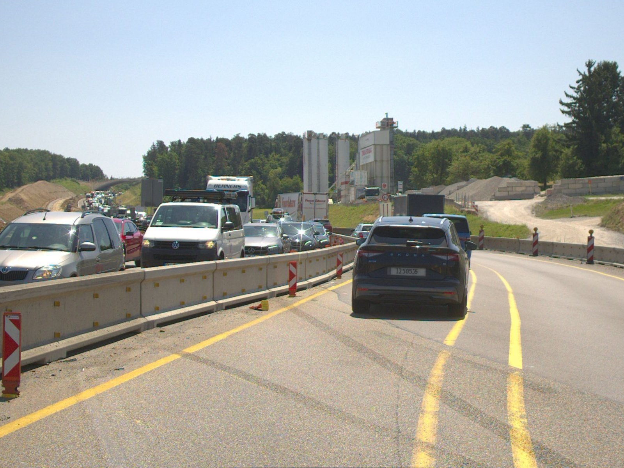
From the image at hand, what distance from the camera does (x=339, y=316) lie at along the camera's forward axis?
2086cm

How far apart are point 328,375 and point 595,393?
2593 millimetres

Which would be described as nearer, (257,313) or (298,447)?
(298,447)

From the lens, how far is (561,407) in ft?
35.8

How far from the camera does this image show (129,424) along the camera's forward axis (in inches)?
383

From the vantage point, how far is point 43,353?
13112mm

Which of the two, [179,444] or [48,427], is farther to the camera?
[48,427]

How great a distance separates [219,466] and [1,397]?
3.42 m

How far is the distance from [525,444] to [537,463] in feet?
2.35

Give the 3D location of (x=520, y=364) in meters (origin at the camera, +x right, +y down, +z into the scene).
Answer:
(2.22, 1.38, 14.23)

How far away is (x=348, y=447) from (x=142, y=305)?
28.7 ft

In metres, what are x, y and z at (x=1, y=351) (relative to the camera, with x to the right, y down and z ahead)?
(-2.80, 1.06, 12.09)

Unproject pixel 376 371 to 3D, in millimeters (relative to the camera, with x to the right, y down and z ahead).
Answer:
(647, 1362, 13364)

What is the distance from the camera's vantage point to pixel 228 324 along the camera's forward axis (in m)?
18.9

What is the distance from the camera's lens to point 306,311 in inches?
858

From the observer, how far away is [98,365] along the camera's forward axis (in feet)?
44.2

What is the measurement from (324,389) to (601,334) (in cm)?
807

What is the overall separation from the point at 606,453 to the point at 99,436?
11.2ft

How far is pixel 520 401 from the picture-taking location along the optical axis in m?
11.2

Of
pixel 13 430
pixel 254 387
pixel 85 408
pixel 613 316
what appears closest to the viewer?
pixel 13 430

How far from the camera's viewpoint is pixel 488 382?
12491 mm

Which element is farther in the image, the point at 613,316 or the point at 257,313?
the point at 613,316

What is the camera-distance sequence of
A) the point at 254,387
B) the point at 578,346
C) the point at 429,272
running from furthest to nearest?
1. the point at 429,272
2. the point at 578,346
3. the point at 254,387
